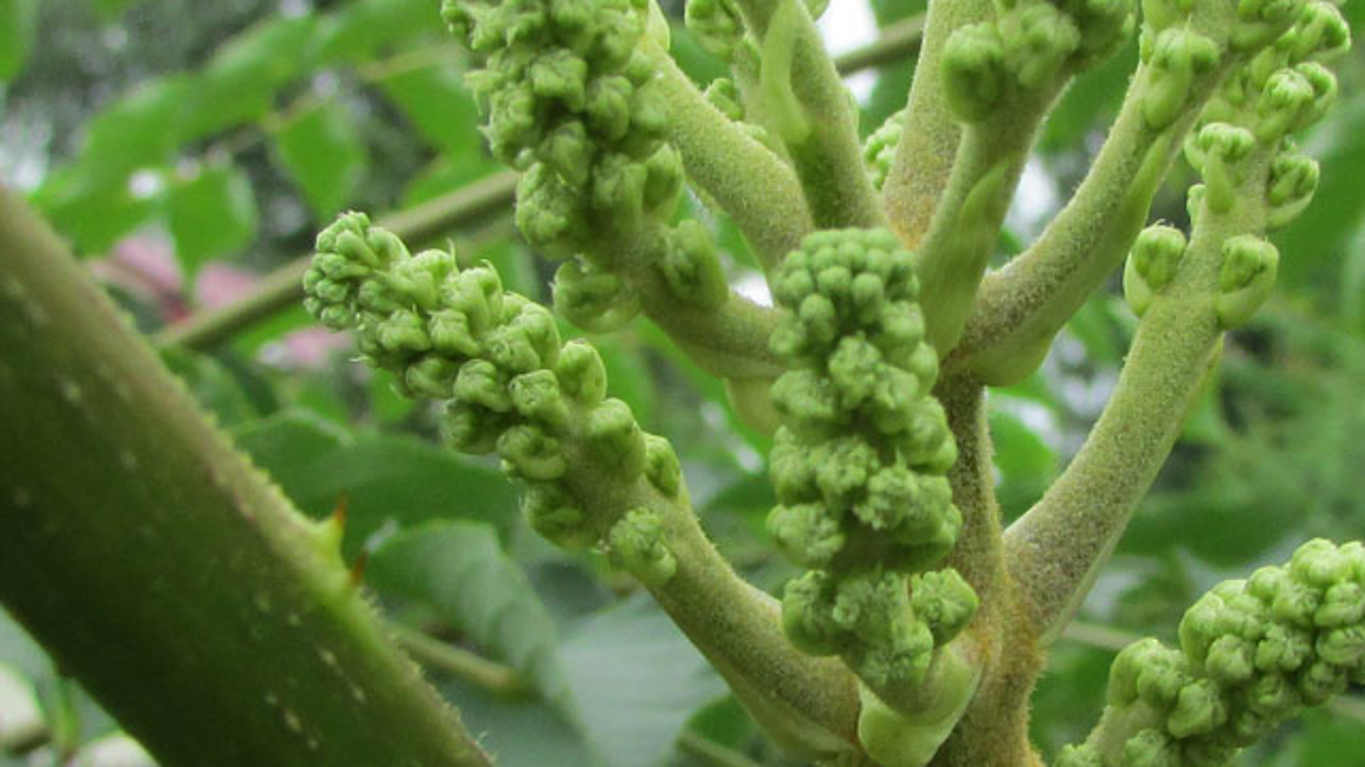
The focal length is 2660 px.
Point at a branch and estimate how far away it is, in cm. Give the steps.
Position in the image: (1144, 400)
Opposite edges: (1028, 619), (1268, 160)
Apparent size = √((1268 − 1028)² + (619 − 160)²) = 518 px
True size ≈ 3.0 cm
Depth = focal length × true size ÷ apparent size = 2660 × 3.0 ÷ 518 = 15.4 cm
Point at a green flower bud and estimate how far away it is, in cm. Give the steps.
Position in the image: (862, 464)
Opposite edges: (836, 230), (887, 700)
Apparent size = √((887 − 836)² + (700 − 230)²) = 473 px
True size ≈ 2.3 cm
Depth = focal length × true size ÷ apparent size = 2660 × 2.3 ÷ 473 = 12.9 cm
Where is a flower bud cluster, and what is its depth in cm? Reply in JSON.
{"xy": [538, 20], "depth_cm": 13.4}
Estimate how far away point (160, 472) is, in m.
0.126
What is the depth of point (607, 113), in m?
0.136
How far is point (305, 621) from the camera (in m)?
0.130
